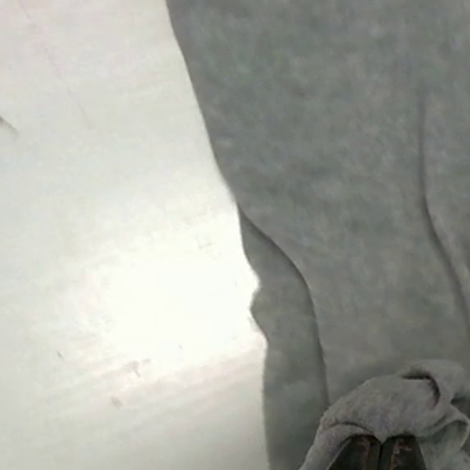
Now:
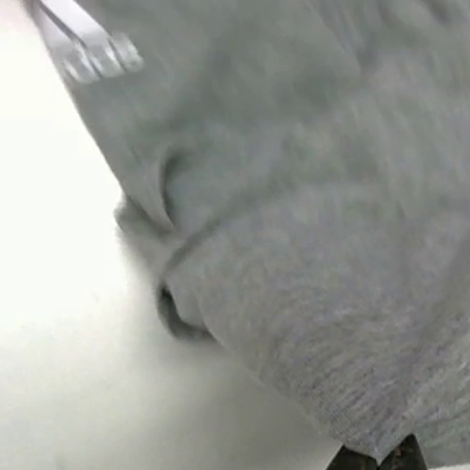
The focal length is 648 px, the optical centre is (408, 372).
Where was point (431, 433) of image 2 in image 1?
moved
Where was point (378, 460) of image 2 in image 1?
on the gripper
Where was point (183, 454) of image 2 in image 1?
out of view
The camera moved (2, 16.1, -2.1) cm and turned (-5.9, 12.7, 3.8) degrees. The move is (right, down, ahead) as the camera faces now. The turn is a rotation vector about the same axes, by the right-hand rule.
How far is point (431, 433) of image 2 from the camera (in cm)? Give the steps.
Same point in image 1: it moved, so can't triangulate
Estimated depth ≈ 15.3 cm
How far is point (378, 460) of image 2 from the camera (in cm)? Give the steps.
Same point in image 1: it moves with the camera, so can't triangulate
Estimated depth ≈ 11.9 cm
